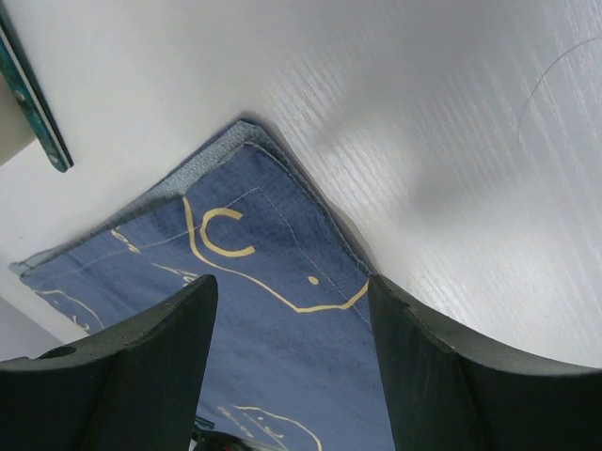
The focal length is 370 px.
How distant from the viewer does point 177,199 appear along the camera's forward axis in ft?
0.70

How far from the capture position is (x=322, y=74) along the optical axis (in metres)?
0.13

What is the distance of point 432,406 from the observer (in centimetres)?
8.1

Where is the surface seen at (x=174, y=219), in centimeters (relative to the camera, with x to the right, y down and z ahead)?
(-7.4, -0.5, 21.5)

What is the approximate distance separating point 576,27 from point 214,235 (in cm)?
17.3

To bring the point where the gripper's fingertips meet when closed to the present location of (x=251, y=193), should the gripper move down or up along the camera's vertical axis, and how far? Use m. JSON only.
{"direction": "up", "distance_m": 0.037}

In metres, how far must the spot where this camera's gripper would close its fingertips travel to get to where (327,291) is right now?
0.06

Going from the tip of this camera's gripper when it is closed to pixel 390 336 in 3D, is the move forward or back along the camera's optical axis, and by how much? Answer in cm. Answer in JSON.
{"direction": "back", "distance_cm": 3.4}

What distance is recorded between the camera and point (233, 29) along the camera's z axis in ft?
0.43

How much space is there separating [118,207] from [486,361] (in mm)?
255

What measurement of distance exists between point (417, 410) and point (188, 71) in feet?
0.48

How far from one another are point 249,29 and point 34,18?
11.7 cm

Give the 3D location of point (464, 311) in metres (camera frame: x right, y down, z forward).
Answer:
(0.080, 0.040, 0.179)

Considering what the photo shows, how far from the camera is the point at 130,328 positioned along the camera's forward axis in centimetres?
8.9

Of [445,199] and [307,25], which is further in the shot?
[445,199]

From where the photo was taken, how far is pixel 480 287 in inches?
6.46

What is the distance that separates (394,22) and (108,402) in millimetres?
119

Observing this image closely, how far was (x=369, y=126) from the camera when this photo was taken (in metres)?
0.14

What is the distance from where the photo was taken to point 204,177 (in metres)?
0.19

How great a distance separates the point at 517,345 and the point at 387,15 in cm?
16.1

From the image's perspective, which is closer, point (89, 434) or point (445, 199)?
point (89, 434)

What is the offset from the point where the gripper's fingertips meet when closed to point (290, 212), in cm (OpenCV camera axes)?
(-0.1, -2.8, 2.8)

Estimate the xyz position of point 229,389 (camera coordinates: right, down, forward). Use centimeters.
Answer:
(-8.5, 19.0, 43.3)

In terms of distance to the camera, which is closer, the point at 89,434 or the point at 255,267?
the point at 89,434

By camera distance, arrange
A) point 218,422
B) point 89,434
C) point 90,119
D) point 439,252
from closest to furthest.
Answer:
point 89,434, point 439,252, point 90,119, point 218,422

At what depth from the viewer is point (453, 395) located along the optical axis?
0.229ft

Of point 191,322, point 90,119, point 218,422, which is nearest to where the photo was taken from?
point 191,322
